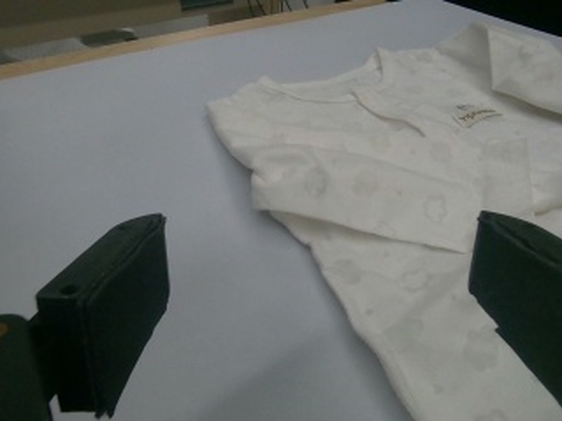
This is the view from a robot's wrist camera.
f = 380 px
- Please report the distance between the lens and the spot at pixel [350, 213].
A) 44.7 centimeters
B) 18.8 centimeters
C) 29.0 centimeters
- B
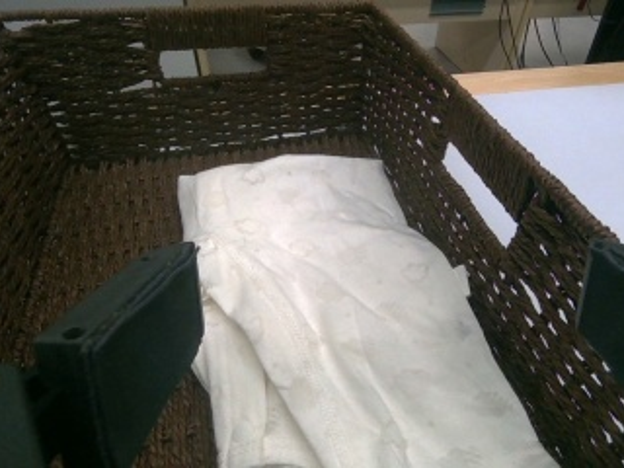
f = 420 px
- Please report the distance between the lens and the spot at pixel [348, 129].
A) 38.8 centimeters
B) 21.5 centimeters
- A
